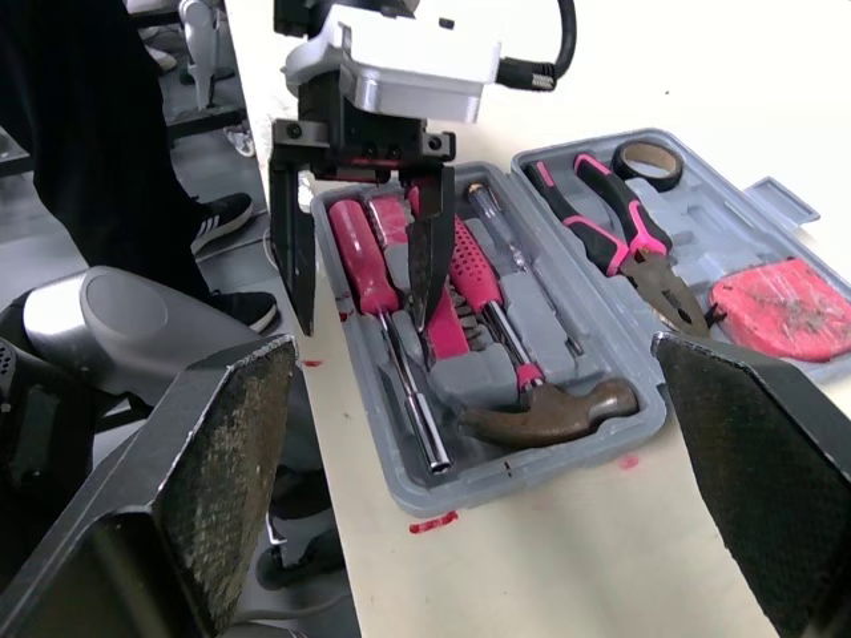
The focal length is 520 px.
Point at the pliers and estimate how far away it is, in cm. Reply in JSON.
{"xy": [640, 258], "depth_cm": 27.7}
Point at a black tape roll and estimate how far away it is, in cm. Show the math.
Position in the image: (633, 153)
Edges: (614, 151), (681, 175)
Size in pixels = sqrt((681 - 614)^2 + (175 - 151)^2) = 71 px
Real size ≈ 4.3 cm
Distance from the camera = focal length * real size / size in pixels = 520 * 4.3 / 71 = 31.5 cm
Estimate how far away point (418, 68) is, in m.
0.15
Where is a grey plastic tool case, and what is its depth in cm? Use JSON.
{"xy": [725, 231], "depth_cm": 29.8}
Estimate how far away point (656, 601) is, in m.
0.18
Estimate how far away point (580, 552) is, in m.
0.20
